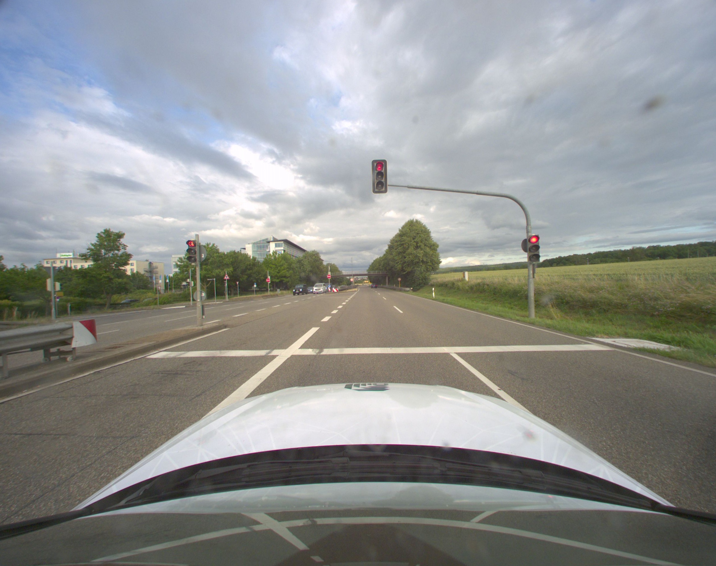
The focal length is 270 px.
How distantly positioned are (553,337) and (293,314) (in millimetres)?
10972

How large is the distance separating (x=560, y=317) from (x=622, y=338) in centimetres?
420

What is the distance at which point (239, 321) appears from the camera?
38.5 feet

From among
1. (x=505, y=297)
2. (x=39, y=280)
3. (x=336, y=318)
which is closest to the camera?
(x=336, y=318)

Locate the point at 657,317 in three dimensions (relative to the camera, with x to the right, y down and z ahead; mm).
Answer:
(10004, 1216, 9104)

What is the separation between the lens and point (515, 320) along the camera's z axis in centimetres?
1026

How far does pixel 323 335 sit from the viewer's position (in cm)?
792

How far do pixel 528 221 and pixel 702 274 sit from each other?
10.6 m

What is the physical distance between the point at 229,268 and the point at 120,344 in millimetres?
49681

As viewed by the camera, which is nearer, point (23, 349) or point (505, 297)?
point (23, 349)

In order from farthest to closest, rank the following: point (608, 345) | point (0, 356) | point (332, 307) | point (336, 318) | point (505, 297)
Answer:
point (505, 297), point (332, 307), point (336, 318), point (608, 345), point (0, 356)

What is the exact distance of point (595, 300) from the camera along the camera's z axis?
1171 centimetres

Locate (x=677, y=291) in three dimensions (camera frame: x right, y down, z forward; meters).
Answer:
(10.89, 0.35, 9.27)

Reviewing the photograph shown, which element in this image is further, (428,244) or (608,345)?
(428,244)

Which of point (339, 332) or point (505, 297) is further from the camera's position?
point (505, 297)

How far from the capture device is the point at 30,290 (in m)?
41.4

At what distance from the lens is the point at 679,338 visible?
6254mm

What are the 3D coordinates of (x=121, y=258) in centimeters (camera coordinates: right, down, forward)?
(-3955, -375, 4394)

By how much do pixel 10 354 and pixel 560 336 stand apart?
37.7ft

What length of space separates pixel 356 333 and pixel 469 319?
5.26 m

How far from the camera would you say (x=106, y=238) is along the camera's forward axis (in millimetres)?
43678

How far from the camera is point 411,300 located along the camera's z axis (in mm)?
22905

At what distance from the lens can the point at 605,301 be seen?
37.1 feet
